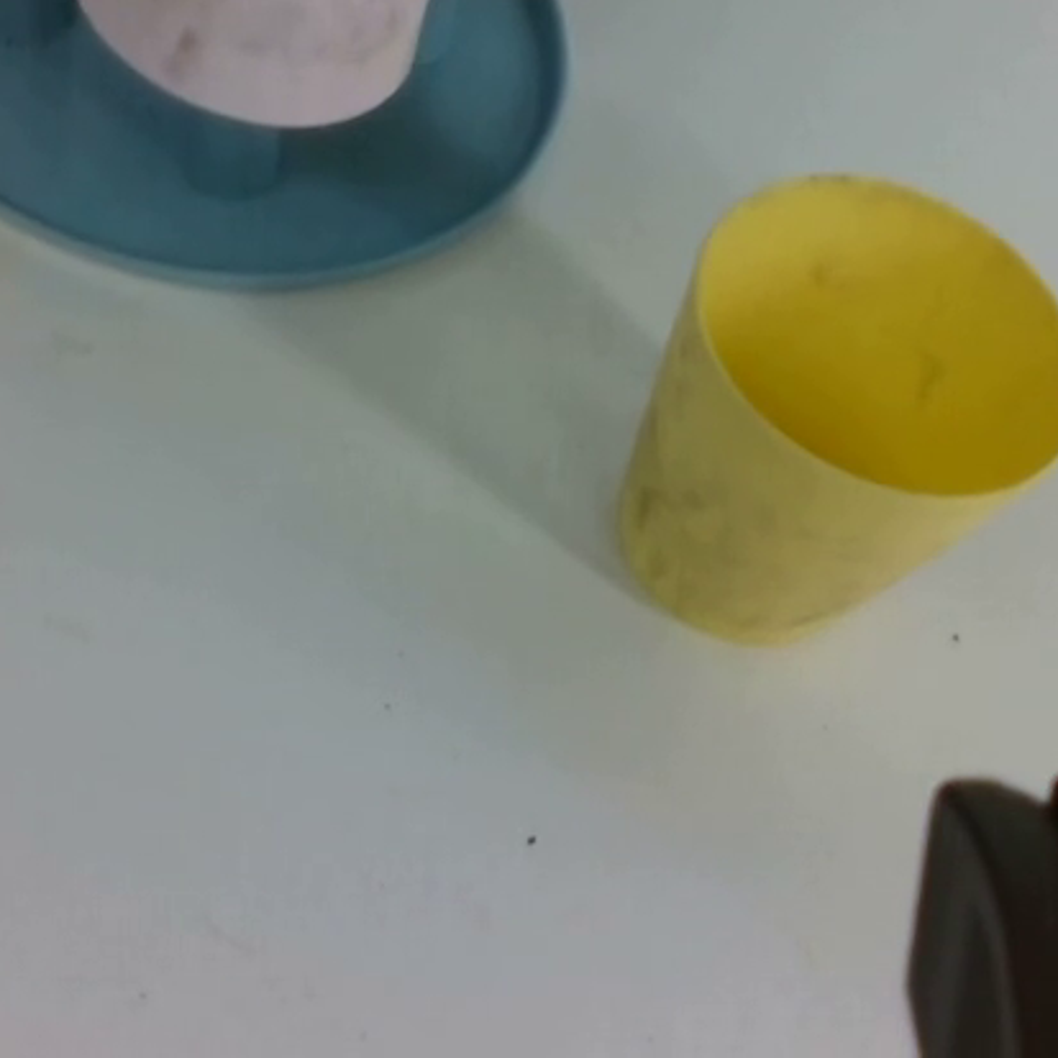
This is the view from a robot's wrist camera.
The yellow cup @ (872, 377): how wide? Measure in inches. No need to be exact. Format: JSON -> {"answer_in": 4}
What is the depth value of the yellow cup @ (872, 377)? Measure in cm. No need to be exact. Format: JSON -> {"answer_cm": 34}
